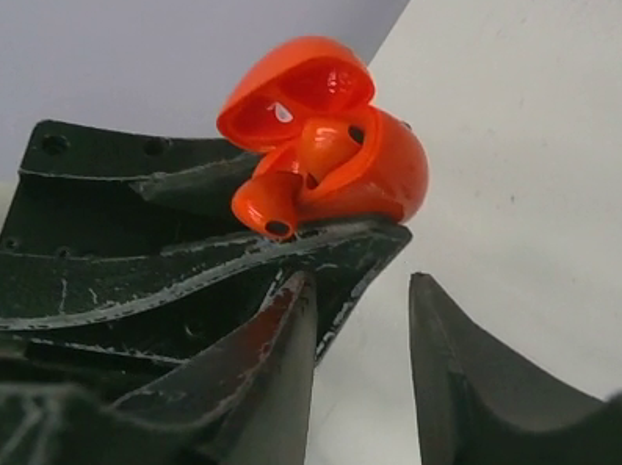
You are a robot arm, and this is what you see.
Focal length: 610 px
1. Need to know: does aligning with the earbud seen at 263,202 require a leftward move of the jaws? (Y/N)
Y
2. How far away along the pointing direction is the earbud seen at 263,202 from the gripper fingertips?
1.5 cm
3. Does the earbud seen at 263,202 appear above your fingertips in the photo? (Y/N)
Y
